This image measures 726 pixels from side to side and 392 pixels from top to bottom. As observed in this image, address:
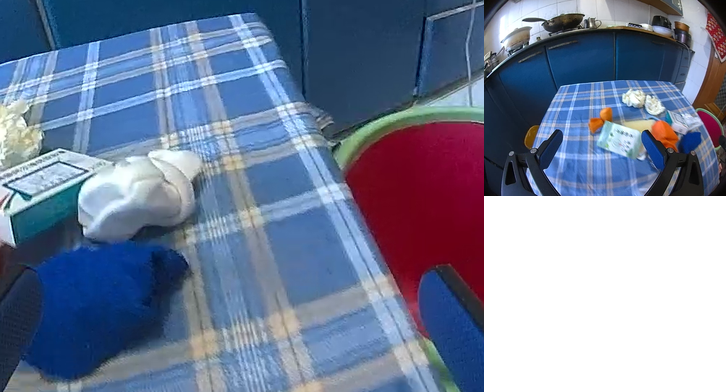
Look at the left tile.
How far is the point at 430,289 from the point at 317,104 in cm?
93.2

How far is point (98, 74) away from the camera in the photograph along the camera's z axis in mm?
392

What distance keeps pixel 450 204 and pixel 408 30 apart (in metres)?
0.764

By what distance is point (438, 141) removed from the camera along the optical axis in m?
0.355

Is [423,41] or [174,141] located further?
[423,41]

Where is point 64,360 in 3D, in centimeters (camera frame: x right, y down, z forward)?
(-8.0, 7.8, 18.4)

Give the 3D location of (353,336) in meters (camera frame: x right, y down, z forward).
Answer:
(0.050, 0.065, 0.190)

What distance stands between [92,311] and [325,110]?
91.5cm

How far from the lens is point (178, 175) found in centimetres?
24.1

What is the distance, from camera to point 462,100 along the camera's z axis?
1.198 metres

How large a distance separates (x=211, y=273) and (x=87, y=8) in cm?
55.6

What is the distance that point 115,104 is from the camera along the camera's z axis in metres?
0.350

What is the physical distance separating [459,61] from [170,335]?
4.165 ft

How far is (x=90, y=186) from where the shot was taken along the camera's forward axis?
214 mm

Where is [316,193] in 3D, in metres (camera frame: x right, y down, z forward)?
(0.043, -0.001, 0.255)

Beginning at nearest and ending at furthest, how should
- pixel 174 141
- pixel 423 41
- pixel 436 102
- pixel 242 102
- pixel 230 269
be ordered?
pixel 230 269, pixel 174 141, pixel 242 102, pixel 423 41, pixel 436 102

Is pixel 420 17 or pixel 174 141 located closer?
pixel 174 141

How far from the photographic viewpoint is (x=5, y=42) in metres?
0.584

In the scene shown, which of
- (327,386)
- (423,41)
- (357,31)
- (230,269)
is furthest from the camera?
(423,41)

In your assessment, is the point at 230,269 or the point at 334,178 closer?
the point at 230,269

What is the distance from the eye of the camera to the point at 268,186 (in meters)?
0.263

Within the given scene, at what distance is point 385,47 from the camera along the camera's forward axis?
991mm

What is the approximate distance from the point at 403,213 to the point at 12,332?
0.364 meters
